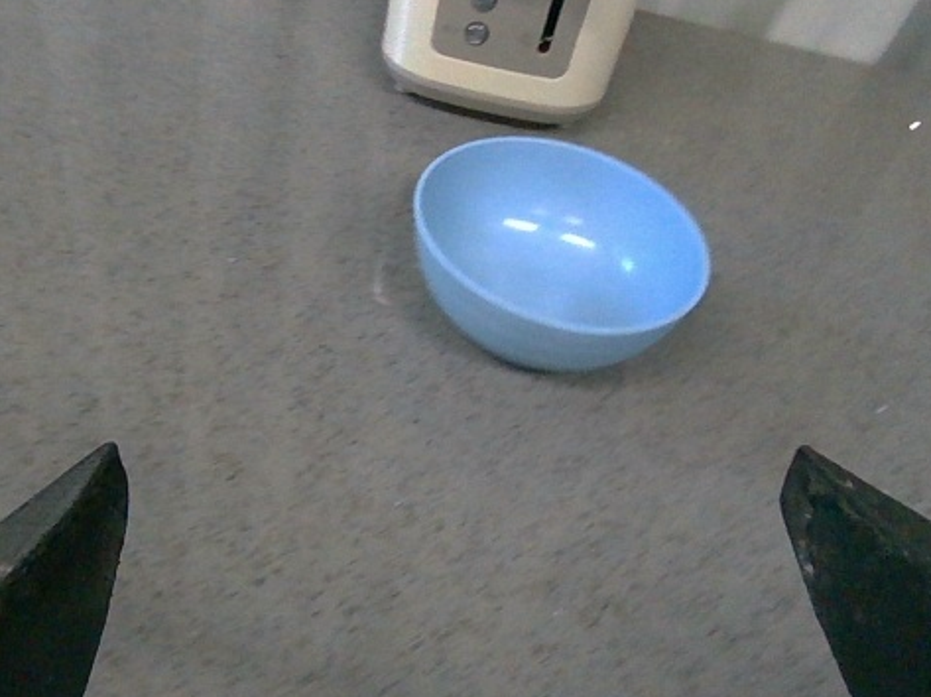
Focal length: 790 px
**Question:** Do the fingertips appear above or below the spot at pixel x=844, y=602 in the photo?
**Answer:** In the photo, the fingertips are above the spot at pixel x=844, y=602.

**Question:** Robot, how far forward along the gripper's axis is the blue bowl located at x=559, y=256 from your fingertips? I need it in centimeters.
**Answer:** About 28.9 centimeters.

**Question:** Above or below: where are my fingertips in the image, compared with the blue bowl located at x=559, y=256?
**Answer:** In the image, the fingertips are below the blue bowl located at x=559, y=256.

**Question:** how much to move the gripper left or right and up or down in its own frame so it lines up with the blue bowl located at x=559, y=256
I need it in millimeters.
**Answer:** Shift 88 millimeters right and 111 millimeters down.

